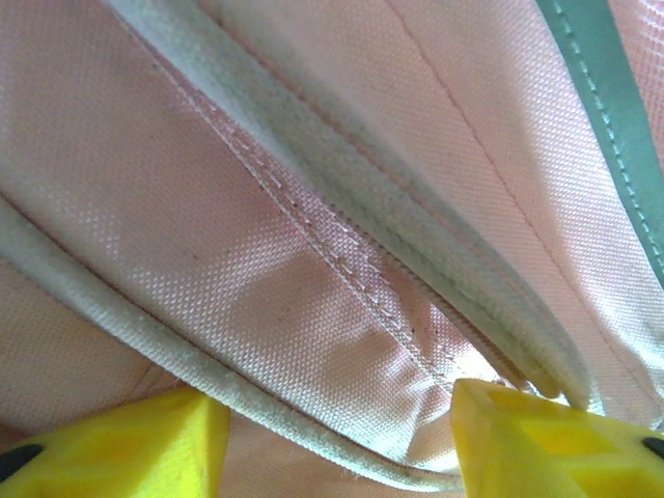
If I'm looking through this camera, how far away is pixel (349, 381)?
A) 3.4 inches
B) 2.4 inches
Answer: A
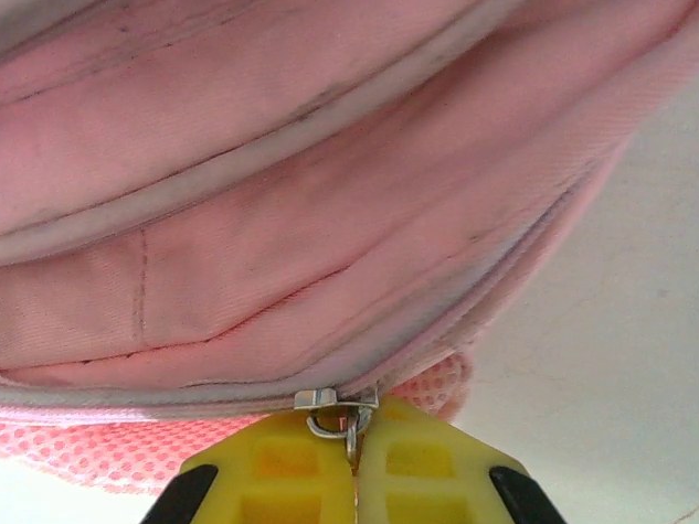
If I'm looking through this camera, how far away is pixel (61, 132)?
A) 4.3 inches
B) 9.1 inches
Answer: A
